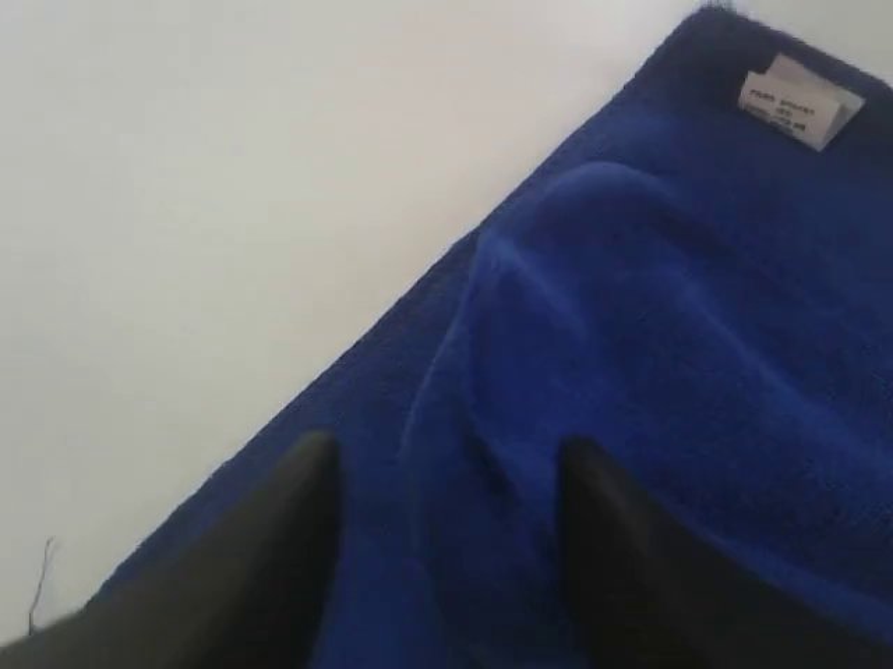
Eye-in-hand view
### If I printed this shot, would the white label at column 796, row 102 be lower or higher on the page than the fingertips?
higher

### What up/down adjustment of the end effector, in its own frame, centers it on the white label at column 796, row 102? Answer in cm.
up 5.8 centimetres

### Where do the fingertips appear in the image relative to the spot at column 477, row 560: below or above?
above

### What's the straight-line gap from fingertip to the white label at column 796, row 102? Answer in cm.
14.6 centimetres

